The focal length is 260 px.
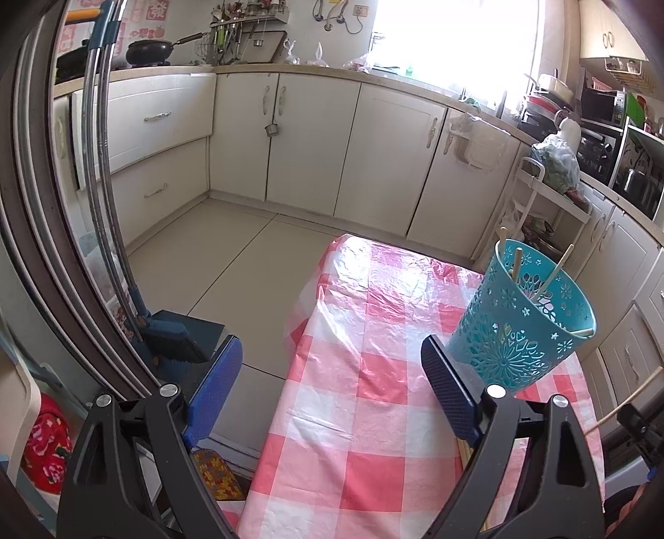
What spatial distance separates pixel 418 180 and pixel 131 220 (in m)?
1.245

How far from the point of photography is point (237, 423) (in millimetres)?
538

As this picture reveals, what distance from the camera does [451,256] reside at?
1.212 metres

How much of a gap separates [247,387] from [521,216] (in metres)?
1.121

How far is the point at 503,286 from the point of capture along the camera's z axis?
160 mm

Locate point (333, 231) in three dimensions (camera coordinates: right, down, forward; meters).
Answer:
(0.015, -0.198, 1.307)

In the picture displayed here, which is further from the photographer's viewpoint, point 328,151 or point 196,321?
point 328,151

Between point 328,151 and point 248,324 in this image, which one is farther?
point 328,151

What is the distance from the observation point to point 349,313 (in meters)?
0.310

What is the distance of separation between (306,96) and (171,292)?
0.968 m

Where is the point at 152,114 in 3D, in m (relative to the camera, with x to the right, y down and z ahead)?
(-0.673, -0.587, 0.658)

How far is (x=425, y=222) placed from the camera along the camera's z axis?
1.142m

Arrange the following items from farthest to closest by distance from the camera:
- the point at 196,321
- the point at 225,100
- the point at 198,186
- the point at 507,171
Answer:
the point at 198,186 → the point at 225,100 → the point at 507,171 → the point at 196,321

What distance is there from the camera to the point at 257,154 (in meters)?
1.128

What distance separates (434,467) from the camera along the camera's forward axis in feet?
0.562

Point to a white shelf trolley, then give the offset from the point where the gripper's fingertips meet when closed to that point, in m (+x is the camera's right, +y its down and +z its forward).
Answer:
(544, 207), offset (1.016, -0.328, 0.740)

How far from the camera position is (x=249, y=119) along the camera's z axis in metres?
1.020

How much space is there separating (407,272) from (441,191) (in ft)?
2.668
